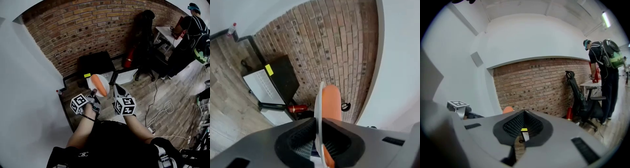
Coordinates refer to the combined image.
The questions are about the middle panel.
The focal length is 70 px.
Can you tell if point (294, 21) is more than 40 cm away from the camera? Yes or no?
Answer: yes
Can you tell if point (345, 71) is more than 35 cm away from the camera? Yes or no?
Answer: yes
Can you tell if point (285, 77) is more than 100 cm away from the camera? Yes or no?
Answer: no
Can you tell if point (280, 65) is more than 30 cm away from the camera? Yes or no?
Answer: yes
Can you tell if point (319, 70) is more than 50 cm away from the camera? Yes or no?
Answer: yes
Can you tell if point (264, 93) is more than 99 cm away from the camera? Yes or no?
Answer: no
